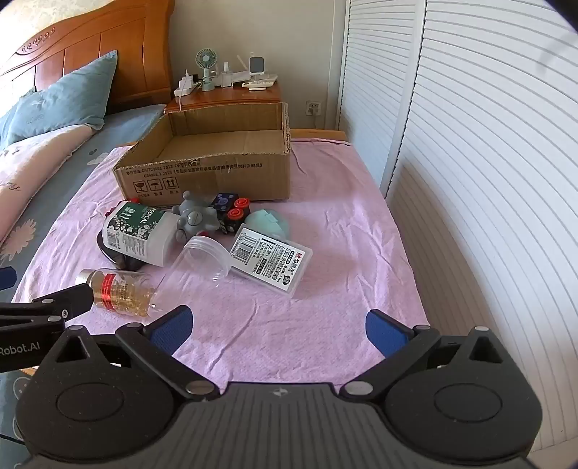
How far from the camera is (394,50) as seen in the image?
23.26 inches

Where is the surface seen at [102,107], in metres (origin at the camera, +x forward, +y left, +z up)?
(0.846, 0.752, 0.598)

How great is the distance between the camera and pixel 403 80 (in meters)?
0.591

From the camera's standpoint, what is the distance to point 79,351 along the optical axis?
0.066 m

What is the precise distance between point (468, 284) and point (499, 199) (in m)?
0.168

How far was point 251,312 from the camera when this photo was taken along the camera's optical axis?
10.15 inches

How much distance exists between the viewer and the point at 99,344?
0.227 feet

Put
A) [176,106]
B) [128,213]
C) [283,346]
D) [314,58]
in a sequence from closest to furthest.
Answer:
[283,346] < [128,213] < [176,106] < [314,58]

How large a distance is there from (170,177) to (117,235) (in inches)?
4.50

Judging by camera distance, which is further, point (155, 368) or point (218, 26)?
point (218, 26)

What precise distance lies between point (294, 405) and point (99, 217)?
0.434 metres

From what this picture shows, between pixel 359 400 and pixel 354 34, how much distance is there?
130.2cm

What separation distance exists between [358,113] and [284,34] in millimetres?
557

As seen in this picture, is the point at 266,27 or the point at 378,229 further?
the point at 266,27

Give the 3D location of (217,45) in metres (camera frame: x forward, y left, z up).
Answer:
(1.018, 0.303, 0.986)

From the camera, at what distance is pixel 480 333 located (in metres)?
0.070

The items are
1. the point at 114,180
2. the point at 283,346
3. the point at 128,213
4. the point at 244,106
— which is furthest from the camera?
the point at 244,106

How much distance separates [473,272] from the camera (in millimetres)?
386

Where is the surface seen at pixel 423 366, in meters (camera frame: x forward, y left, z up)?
(0.068, -0.044, -0.036)

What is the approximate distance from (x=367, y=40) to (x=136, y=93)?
40.60 inches

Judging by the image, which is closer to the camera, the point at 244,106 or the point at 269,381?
the point at 269,381

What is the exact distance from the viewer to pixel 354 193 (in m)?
0.384

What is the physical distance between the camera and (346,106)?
115.6 cm
